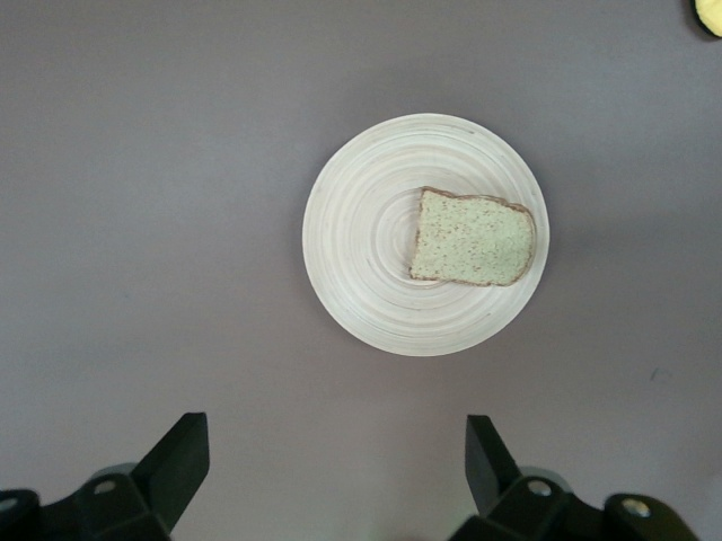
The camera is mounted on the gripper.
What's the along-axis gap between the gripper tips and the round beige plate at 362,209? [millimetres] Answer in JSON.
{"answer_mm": 408}
